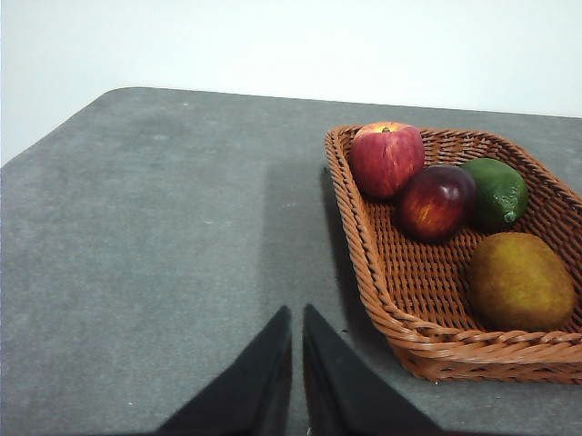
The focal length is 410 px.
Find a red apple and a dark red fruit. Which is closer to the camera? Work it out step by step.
Red apple: at (386, 159), depth: about 36.5 cm
Dark red fruit: at (434, 202), depth: about 32.2 cm
Comparison: 32.2 < 36.5
Closer: dark red fruit
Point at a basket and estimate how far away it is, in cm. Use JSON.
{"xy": [383, 299], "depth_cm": 21.2}
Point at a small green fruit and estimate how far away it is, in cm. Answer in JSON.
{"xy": [496, 192], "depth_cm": 34.3}
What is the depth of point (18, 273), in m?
0.29
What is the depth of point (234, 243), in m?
0.34
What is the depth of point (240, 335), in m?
0.26
